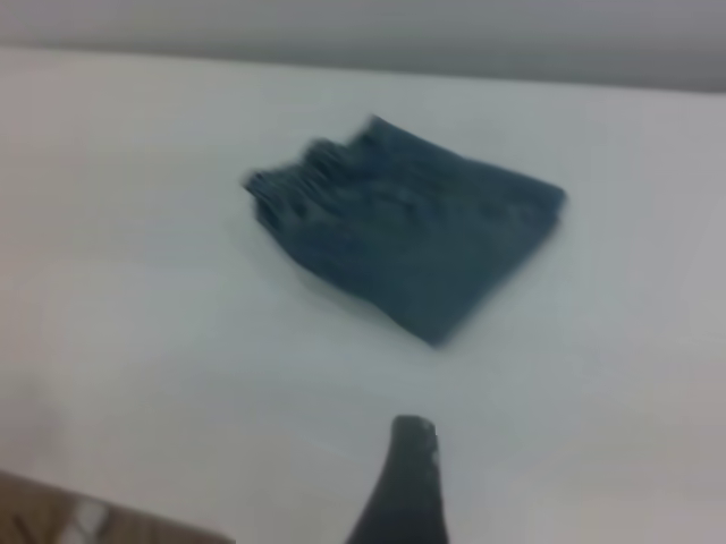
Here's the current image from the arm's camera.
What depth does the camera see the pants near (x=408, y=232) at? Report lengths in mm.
About 656 mm.
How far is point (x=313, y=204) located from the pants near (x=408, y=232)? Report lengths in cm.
About 9.5 cm.
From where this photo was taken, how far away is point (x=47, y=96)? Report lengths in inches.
Somewhere near 36.9 in.
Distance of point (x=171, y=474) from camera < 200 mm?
no
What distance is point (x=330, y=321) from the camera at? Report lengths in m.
It's 0.636 m away.
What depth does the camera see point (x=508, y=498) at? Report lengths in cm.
Its depth is about 51.4 cm.
